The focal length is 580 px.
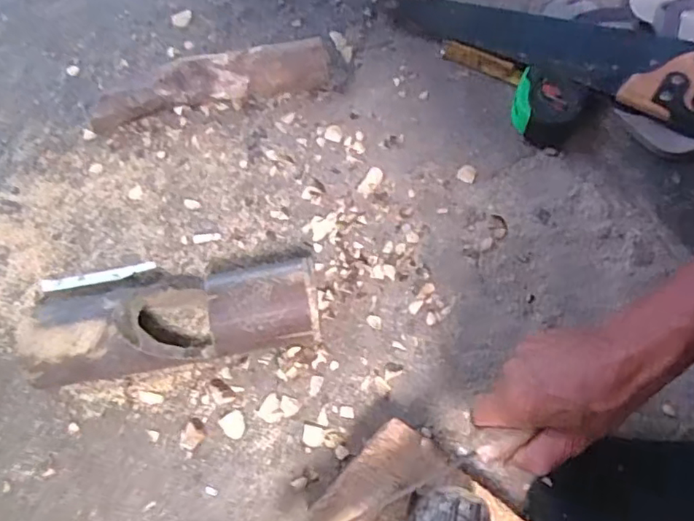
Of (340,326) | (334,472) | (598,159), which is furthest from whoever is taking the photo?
(598,159)

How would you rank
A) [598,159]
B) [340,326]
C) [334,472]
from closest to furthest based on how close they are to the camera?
[334,472], [340,326], [598,159]

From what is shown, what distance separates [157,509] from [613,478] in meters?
0.40

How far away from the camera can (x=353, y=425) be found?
545 mm

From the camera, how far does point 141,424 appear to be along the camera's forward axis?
1.797 ft

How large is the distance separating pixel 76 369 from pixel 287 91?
382mm

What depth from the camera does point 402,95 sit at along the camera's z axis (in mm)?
698

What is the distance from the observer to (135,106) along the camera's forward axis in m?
0.65

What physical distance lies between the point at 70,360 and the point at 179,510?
0.550 ft

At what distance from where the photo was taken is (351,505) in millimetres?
475

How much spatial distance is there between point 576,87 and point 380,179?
24.2cm

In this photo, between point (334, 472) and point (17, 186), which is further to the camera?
point (17, 186)

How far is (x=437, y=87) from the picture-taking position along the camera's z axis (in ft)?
2.29

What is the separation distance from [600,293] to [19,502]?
22.84 inches

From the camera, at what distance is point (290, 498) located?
521 millimetres

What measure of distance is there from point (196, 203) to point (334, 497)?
34.4 centimetres

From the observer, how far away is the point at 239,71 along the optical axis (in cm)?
66.5

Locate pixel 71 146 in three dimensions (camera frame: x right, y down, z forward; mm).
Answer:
(-318, -132, 672)

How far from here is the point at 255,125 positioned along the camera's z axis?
27.03 inches

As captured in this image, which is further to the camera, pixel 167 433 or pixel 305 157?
pixel 305 157

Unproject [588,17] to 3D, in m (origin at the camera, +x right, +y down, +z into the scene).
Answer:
(0.281, -0.283, 0.677)

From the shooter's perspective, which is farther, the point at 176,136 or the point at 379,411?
the point at 176,136

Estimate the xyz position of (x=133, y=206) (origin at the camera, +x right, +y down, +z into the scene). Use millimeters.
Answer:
(-238, -60, 647)
